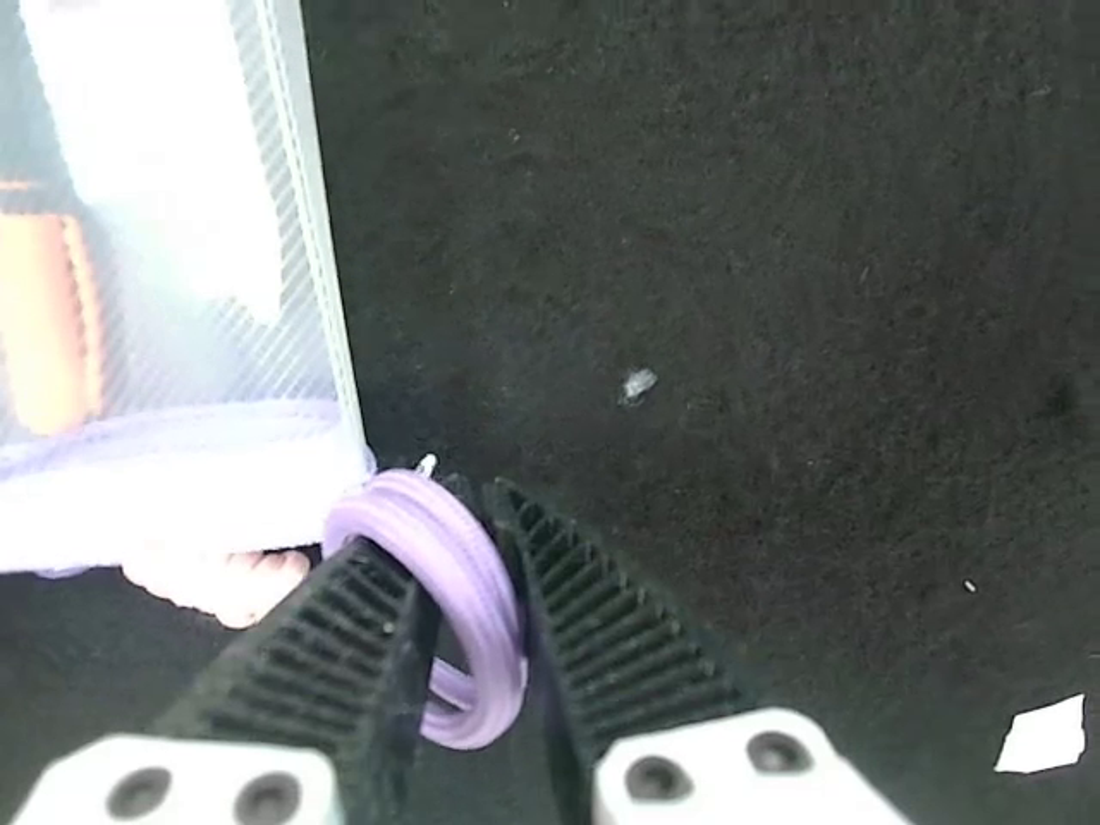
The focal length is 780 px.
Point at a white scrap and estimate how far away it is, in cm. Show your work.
Location: (1044, 738)
Endpoints: (1003, 744), (1084, 728)
Size in pixels = √((1084 − 1003)² + (744 − 728)²) = 83 px
Actual size ≈ 2.4 cm
Distance from the camera = focal length × actual size / size in pixels = 780 × 2.4 / 83 = 22.6 cm
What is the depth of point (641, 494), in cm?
18.2
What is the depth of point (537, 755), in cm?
20.3
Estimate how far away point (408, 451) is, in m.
0.17
